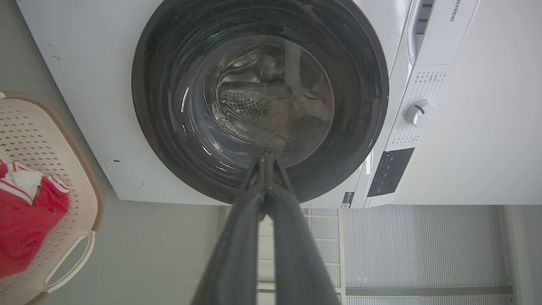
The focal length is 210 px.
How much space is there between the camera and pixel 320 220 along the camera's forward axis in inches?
77.41

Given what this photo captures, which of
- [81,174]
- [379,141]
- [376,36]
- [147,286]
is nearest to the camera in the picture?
[376,36]

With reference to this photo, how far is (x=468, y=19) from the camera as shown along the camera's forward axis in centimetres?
35.2

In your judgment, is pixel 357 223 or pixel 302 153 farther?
pixel 357 223

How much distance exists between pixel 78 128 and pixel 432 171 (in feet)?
3.10

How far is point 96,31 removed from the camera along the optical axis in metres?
0.37

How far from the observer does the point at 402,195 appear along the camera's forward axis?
2.056 feet

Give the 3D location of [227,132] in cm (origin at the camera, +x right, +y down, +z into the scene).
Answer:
(-11.0, -3.7, 54.5)

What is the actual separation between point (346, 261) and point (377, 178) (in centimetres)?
170.3

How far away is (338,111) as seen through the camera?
42.7cm

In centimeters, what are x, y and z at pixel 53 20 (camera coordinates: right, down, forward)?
(-40.3, -23.7, 36.3)

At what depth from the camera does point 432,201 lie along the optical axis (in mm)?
671

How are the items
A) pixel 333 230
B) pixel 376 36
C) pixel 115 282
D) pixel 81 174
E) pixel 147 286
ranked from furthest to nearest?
pixel 333 230, pixel 147 286, pixel 115 282, pixel 81 174, pixel 376 36

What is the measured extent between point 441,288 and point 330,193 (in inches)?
75.67

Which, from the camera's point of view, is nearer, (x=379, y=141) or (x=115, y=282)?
(x=379, y=141)

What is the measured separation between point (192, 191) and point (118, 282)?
1.423 ft

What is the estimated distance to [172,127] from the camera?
1.466 ft

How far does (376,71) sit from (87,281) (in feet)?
2.88

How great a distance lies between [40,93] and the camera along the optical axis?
42.1 cm

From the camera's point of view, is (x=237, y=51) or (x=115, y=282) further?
(x=115, y=282)

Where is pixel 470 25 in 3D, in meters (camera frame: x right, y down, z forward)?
(0.369, -0.223, 0.359)

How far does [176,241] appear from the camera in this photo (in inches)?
41.70

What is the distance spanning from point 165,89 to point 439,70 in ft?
1.78
